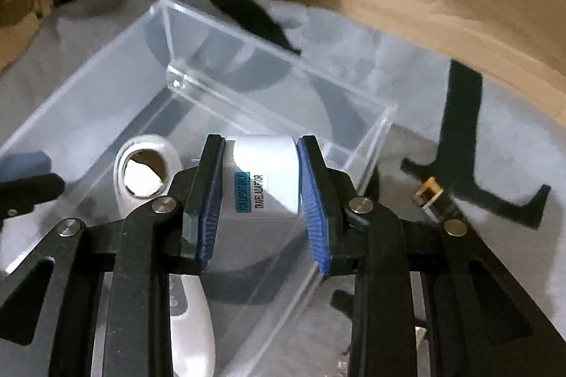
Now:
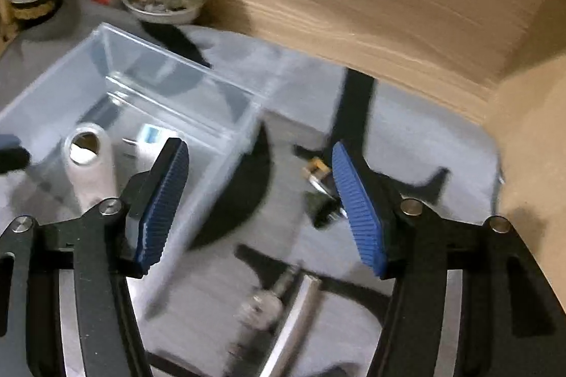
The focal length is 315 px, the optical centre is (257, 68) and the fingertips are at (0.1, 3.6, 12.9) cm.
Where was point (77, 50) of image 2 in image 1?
[129, 32]
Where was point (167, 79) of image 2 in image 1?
[244, 70]
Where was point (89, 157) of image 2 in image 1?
[149, 185]
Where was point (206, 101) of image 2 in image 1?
[295, 100]
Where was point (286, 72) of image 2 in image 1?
[386, 62]
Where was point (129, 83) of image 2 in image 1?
[196, 75]
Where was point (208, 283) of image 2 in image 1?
[297, 340]
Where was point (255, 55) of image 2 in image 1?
[350, 39]
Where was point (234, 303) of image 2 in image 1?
[327, 361]
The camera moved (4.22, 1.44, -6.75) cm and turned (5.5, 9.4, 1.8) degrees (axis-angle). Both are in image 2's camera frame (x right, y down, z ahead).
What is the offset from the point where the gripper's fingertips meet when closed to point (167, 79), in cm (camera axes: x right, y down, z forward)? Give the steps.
Same point in image 1: (244, 70)
Lens distortion: too large to triangulate
Estimated depth ~ 26.4 cm
Right of the camera ~ -7.8 cm
Down from the camera ~ 1.0 cm
Offset = (right, down, depth) - fingertips = (-7.8, 1.0, 26.4) - (0.1, 3.6, 12.9) = (-7.9, -2.6, 13.5) cm
Between the fingers? no
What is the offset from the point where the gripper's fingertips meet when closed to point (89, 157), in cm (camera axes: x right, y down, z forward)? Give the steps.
Same point in image 1: (149, 185)
Lens distortion: noticeable, but triangulation still works here
Without the rotation = (149, 185) rotated by (-5.5, -9.4, -1.8) degrees = (86, 236)
Shift in y = 236 - 157 = 79 px
Pixels from centre = 236 - 68 = 168 px
Depth = (focal length * move down - pixels from centre * move ahead) / shift = (315 * 1.44 - 168 * (-6.75)) / 79 = (453.6 - (-1134)) / 79 = 1587.6 / 79 = 20.1 cm
Right of the camera ~ -12.4 cm
Down from the camera ~ 6.5 cm
Offset = (right, down, depth) - fingertips = (-12.4, 6.5, 20.1) - (0.1, 3.6, 12.9) = (-12.5, 2.9, 7.2) cm
Between the fingers? no
